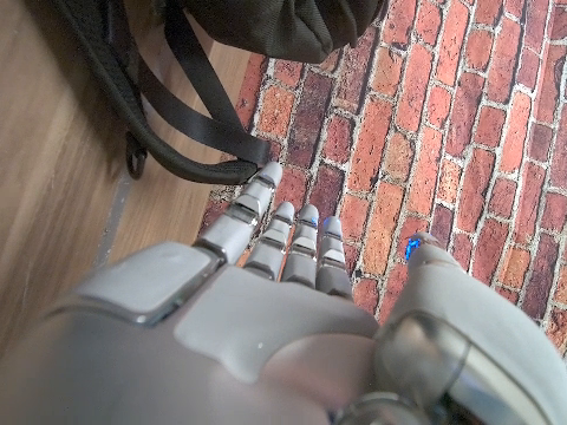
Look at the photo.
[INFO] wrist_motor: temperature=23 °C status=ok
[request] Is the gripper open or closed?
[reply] The gripper is open, with its fingers extended and its thumb held apart.
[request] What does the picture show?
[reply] A pale robotic hand reaches toward the strap of a dark bag lying on a wood-look surface and a red brick-patterned covering.
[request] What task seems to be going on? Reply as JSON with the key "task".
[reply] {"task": "reaching for the strap of a dark bag"}
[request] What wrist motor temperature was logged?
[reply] The logged wrist motor temperature is 23 °C.
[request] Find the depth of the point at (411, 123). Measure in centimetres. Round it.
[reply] 54 centimeters.
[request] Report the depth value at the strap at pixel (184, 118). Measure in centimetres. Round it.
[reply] 26 centimeters.
